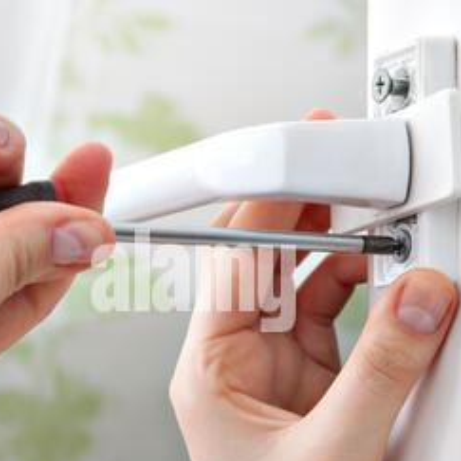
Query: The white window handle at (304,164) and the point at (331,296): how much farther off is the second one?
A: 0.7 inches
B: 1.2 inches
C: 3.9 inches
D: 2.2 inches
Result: C
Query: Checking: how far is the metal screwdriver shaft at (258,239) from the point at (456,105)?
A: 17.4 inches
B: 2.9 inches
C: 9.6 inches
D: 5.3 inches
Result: B
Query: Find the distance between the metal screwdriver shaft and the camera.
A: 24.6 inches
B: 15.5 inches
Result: B
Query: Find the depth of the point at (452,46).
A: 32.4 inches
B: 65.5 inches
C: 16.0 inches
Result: C
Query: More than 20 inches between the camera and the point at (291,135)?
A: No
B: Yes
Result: A
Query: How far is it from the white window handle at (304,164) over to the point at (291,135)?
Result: 0.4 inches
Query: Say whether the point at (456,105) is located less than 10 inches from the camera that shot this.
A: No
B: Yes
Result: A
